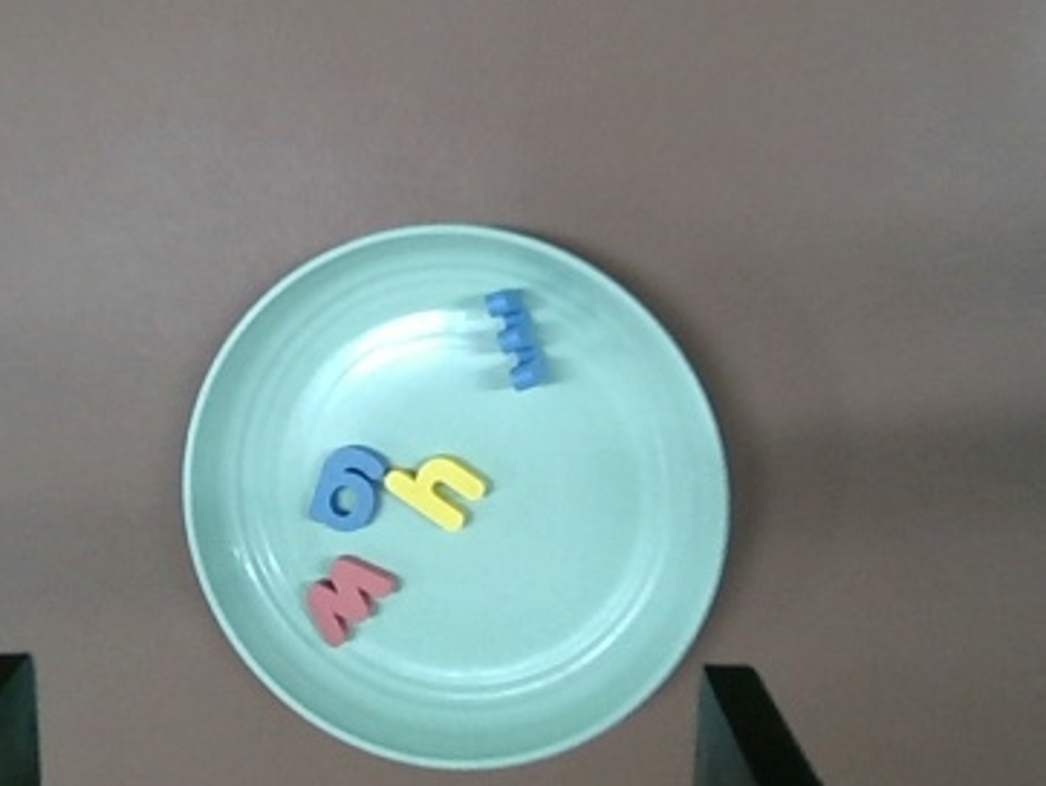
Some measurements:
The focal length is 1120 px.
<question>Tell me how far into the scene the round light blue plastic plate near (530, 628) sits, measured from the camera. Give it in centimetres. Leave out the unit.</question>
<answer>42.3</answer>
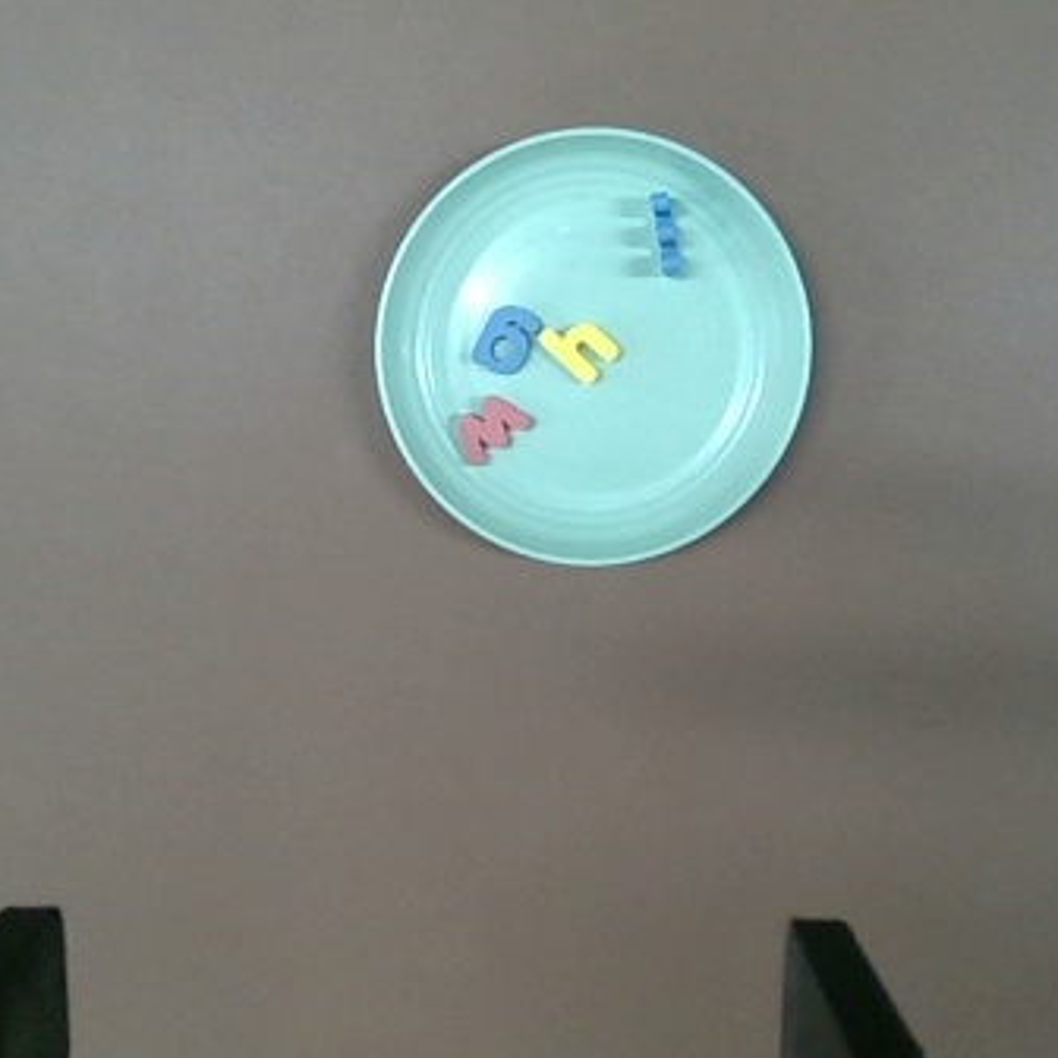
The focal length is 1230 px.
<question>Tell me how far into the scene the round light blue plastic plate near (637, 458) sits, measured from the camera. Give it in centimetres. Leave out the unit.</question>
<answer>58.7</answer>
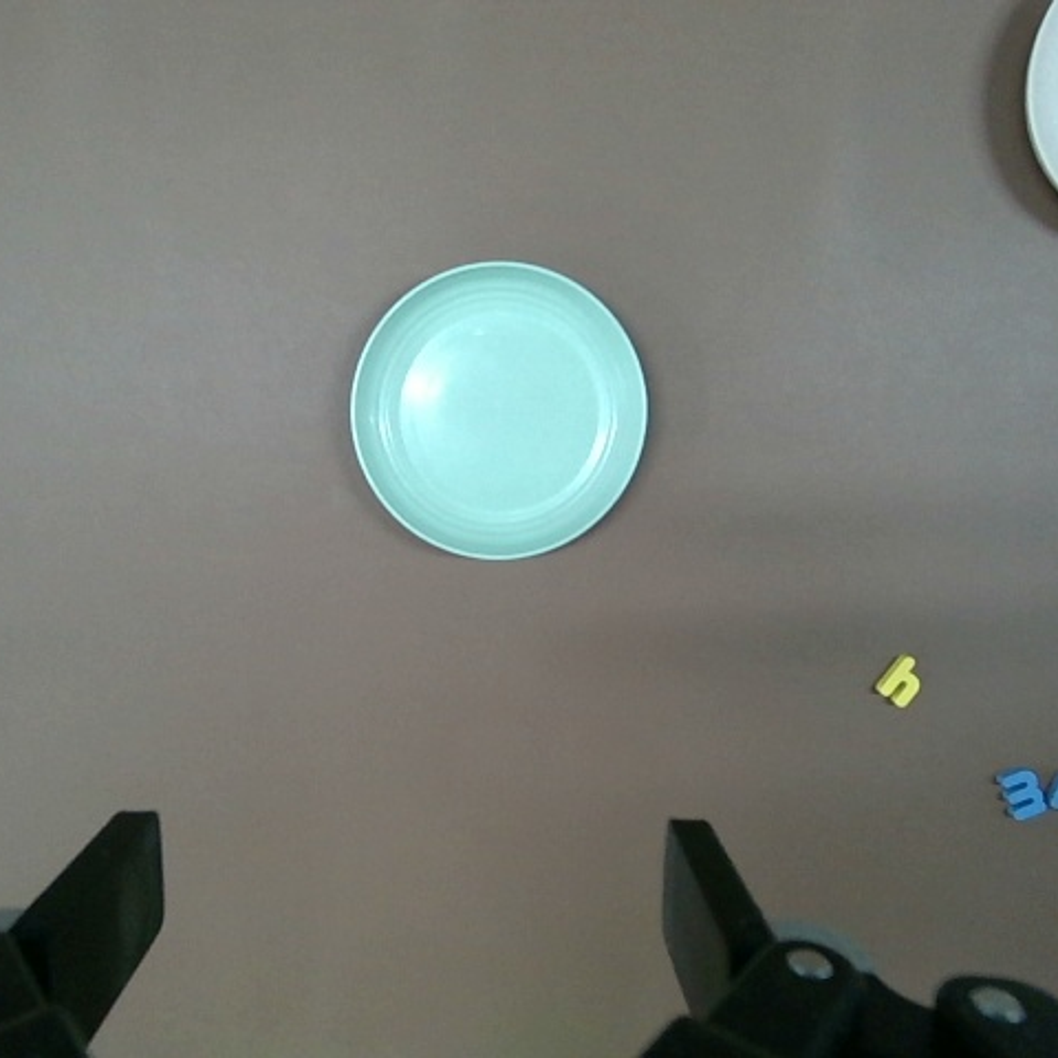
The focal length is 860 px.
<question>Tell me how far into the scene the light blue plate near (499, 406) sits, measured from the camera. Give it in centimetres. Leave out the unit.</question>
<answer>59.6</answer>
